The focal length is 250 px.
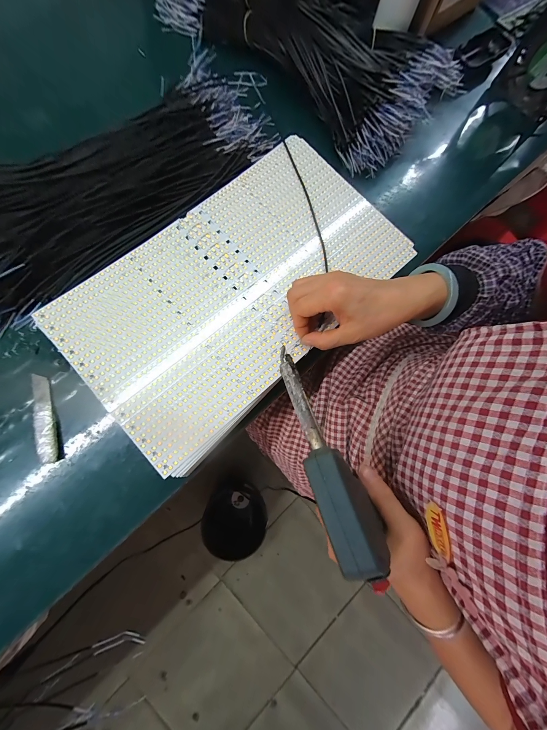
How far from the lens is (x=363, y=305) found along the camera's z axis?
23.4cm

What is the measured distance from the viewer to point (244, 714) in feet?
2.794

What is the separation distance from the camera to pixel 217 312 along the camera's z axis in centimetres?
29.7

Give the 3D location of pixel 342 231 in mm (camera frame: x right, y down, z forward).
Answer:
(94, -181, 334)

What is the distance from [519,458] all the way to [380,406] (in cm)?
20.0

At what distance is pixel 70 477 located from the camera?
0.925 ft

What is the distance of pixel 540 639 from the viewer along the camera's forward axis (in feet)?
0.459

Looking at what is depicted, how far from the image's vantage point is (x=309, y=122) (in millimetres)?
402

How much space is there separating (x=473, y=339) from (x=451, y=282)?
7.8 centimetres

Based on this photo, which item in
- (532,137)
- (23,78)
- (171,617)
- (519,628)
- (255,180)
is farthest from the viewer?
(171,617)

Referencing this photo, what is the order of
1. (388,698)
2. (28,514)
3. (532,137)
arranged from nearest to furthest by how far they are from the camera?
(28,514) < (532,137) < (388,698)

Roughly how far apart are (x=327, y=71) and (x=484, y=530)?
0.594 meters

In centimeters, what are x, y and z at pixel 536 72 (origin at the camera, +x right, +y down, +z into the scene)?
(44.0, -48.8, 41.2)

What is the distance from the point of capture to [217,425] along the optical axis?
272mm

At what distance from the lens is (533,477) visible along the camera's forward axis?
151mm

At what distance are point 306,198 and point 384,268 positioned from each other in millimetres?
143

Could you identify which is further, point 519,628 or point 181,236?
point 181,236

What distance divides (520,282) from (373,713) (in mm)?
1600

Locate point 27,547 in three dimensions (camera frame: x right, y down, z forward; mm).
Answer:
(-264, 195, 264)

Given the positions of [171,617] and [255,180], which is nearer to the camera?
[255,180]

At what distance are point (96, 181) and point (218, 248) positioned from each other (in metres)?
0.174

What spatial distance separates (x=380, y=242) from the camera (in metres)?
0.335

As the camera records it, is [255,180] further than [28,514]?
Yes
